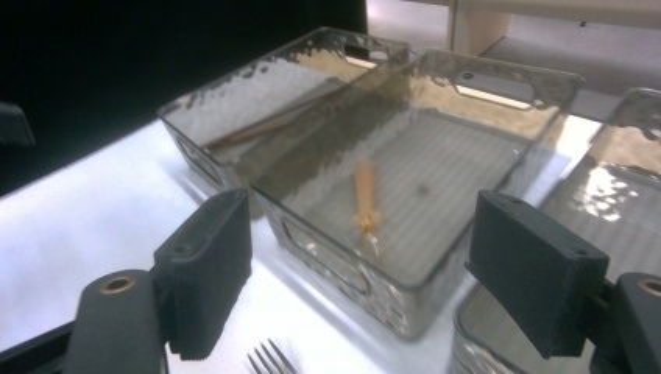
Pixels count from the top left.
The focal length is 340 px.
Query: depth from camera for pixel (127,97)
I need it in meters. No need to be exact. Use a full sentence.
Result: In camera coordinates, pixel (127,97) has a depth of 0.68 m.
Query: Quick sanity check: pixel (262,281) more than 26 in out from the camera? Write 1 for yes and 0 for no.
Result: 0
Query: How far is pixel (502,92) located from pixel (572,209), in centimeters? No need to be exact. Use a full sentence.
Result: The estimated distance from pixel (572,209) to pixel (502,92) is 14 cm.
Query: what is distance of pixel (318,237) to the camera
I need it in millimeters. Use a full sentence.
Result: Pixel (318,237) appears at a camera distance of 218 mm.
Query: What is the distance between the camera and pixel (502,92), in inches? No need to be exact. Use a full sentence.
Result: Looking through the camera, pixel (502,92) is about 14 in away.
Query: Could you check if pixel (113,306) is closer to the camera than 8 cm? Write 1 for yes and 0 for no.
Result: 1
